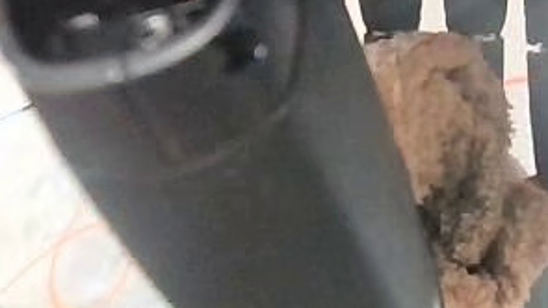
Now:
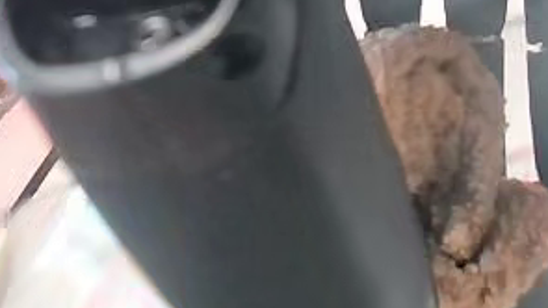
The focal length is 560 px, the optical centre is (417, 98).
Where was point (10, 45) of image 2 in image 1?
on the gripper
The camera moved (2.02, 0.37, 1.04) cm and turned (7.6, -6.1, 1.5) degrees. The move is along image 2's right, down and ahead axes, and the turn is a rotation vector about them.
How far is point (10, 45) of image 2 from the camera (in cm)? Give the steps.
In image 1: it moves with the camera, so can't triangulate
Estimated depth ≈ 4.9 cm
